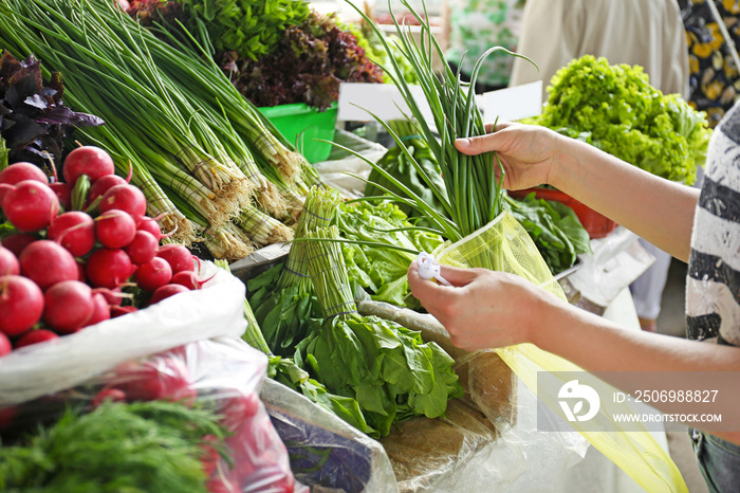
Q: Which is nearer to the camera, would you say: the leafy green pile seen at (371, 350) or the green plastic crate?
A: The leafy green pile
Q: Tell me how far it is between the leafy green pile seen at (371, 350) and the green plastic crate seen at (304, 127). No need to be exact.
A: 604 millimeters
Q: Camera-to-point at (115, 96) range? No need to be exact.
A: 1002 millimeters
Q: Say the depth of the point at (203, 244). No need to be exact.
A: 1041 millimeters
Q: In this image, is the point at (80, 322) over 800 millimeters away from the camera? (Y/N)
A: N
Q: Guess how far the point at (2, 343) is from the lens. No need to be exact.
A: 583 millimeters
